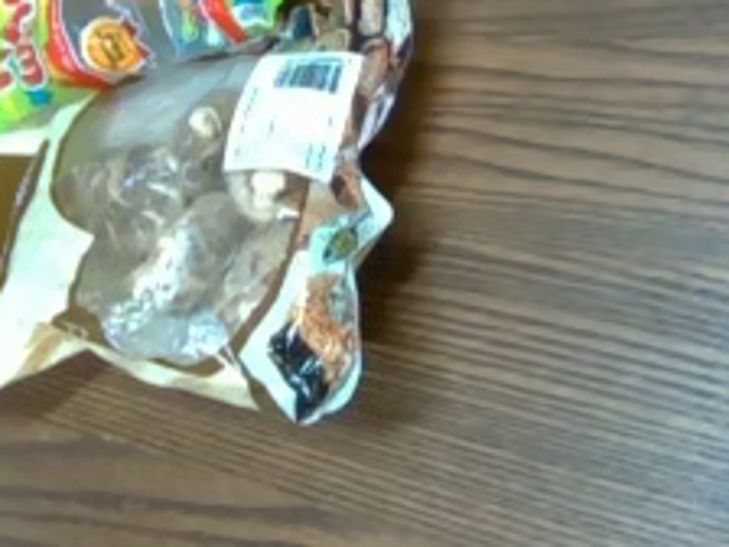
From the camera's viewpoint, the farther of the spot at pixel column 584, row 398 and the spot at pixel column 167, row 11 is the spot at pixel column 167, row 11.
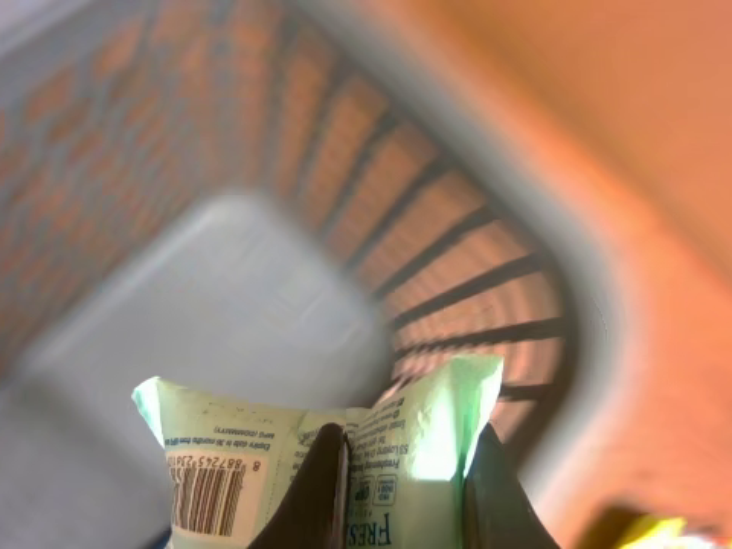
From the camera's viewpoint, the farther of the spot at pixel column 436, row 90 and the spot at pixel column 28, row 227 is the spot at pixel column 28, row 227.
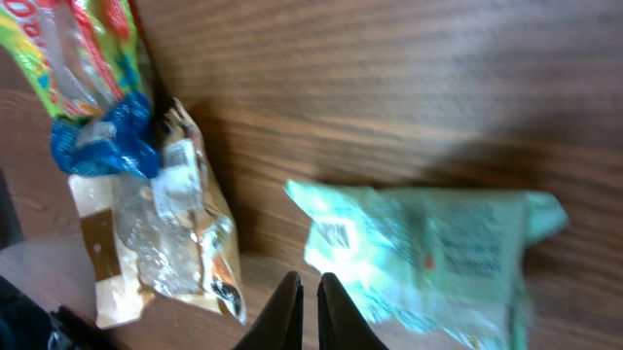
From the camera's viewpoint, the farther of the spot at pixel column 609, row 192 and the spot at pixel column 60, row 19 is the spot at pixel column 60, row 19.
